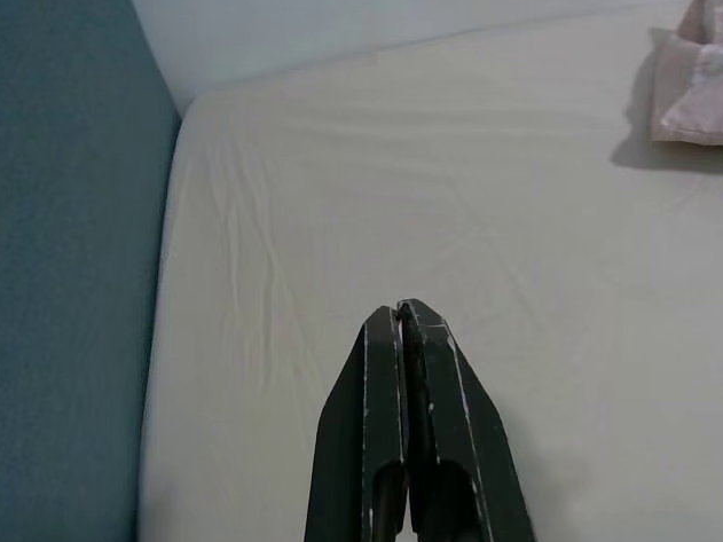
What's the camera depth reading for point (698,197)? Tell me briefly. The distance from the camera to point (698,197) is 0.477 metres.
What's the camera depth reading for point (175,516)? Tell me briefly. The distance from the camera to point (175,516) is 0.346 metres.
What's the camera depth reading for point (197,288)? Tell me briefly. The distance from the camera to point (197,288) is 0.490 metres.
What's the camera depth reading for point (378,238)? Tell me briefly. The distance from the camera to point (378,238) is 0.504 metres.
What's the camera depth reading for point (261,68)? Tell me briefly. The distance from the camera to point (261,68) is 0.811 metres.
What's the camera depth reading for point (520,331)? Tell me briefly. The distance from the camera to point (520,331) is 0.408 metres.
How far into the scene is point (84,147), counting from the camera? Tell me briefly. Along the camera's viewing axis, point (84,147) is 0.431 metres out.
